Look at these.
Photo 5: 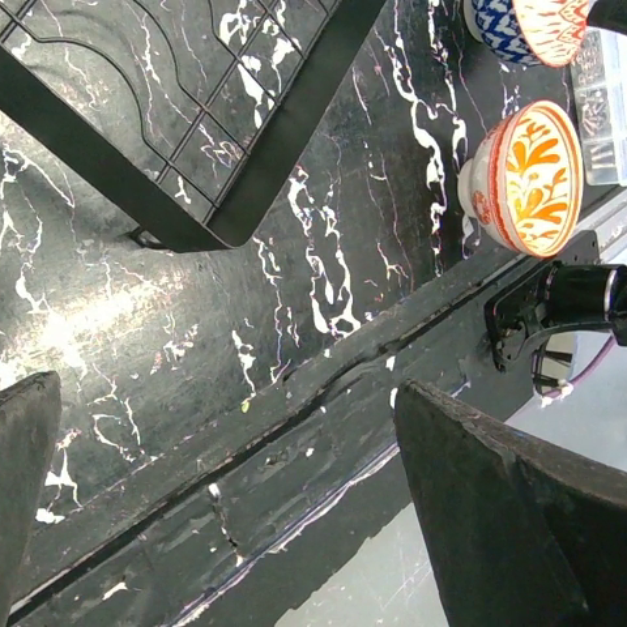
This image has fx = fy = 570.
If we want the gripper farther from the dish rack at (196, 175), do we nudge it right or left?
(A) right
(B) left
A

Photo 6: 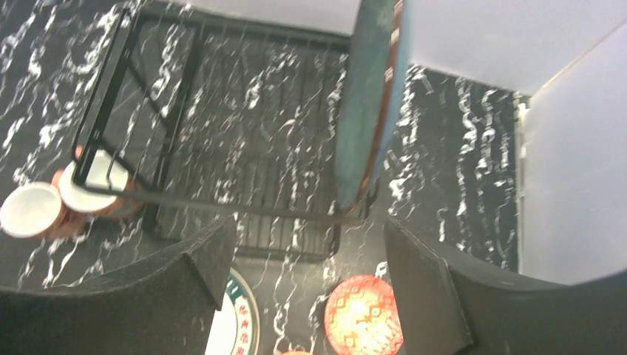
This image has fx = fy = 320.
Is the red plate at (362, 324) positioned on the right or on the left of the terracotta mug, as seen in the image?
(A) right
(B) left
A

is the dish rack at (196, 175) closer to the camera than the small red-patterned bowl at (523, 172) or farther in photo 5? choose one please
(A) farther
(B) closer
B

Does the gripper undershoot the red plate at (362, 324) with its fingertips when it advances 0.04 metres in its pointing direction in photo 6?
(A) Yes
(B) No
A

